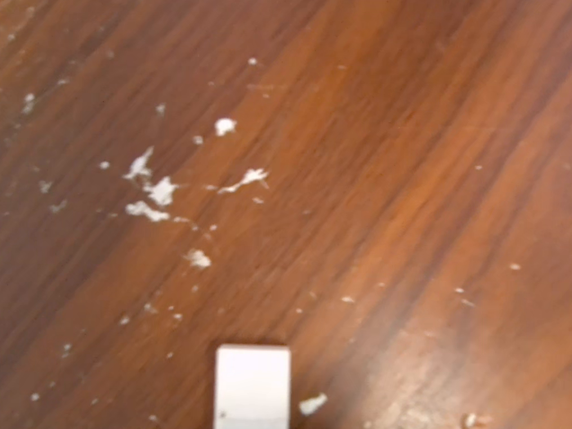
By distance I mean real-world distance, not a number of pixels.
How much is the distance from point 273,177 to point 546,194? approx. 7.4 centimetres
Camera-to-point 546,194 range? approx. 10.6 centimetres
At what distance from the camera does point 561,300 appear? approx. 10.2 centimetres
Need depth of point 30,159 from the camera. approx. 10.3 centimetres
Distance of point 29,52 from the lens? approx. 10.7 centimetres
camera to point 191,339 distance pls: approx. 9.7 centimetres
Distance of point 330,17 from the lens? approx. 11.0 centimetres
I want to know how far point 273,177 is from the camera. approx. 10.4 centimetres
